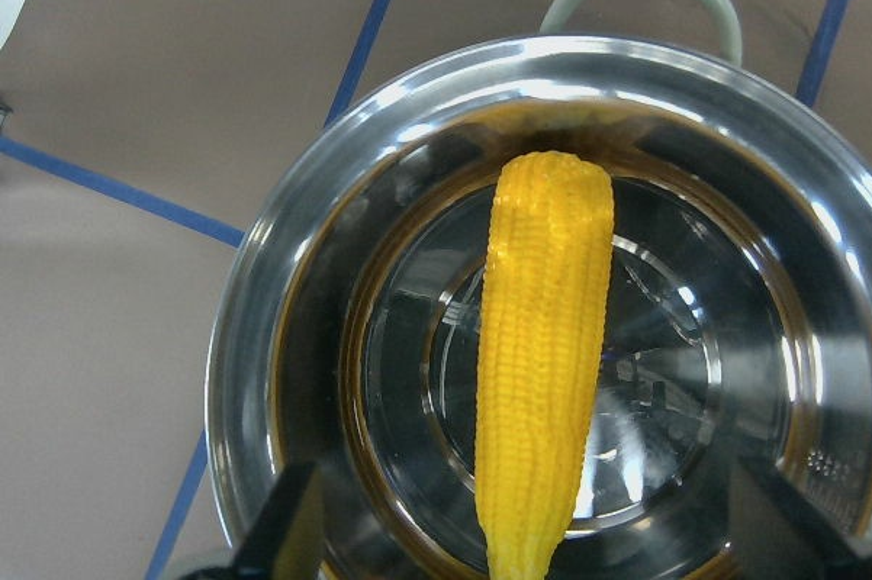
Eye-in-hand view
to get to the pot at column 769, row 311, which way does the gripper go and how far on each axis right 4.2 inches, up 0.6 inches, forward 4.2 inches
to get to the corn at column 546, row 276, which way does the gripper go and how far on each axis right 0.7 inches, up 1.2 inches, forward 4.0 inches
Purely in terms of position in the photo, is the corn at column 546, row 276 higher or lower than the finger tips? higher
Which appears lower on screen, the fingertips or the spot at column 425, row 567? the spot at column 425, row 567
